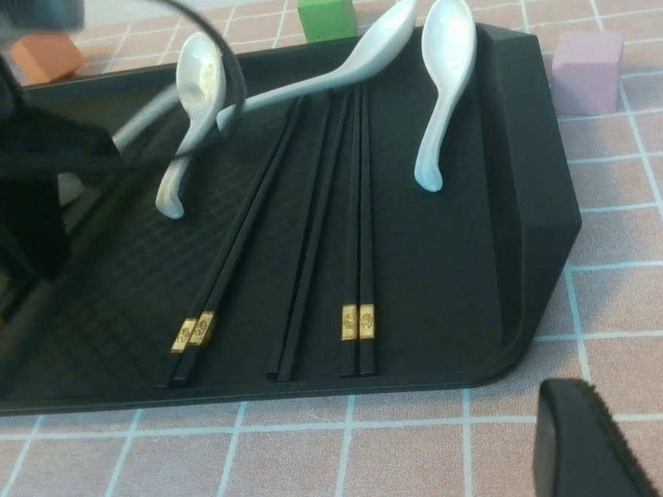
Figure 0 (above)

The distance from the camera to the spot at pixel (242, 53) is 22 inches.
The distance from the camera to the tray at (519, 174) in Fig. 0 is 11 inches.
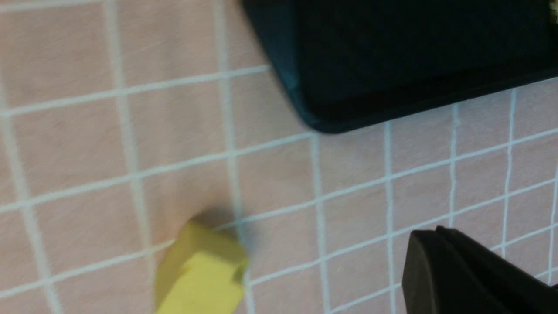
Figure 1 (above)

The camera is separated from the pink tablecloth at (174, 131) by 8 inches.
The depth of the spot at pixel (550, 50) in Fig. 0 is 17 inches.
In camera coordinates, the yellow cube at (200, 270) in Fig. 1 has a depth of 7 inches.
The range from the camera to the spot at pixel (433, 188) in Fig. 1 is 10 inches.
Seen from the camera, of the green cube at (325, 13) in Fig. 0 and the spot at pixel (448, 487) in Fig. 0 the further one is the green cube at (325, 13) in Fig. 0.
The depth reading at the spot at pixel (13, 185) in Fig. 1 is 7 inches.
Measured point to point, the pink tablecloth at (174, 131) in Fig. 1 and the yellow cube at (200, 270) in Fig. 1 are 3 inches apart.
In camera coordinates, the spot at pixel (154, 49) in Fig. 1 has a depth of 7 inches.
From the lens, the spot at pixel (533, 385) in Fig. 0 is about 10 inches away.
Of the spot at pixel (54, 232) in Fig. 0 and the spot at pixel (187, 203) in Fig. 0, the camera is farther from the spot at pixel (187, 203) in Fig. 0.
